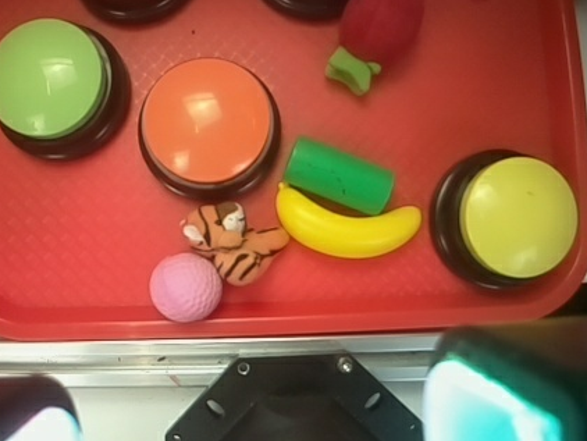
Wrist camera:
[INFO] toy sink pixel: toy sink not found
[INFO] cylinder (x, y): 338,173
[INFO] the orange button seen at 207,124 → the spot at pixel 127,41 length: 9.4 cm
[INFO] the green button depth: 25.4 cm
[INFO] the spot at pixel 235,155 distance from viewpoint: 26.1 cm
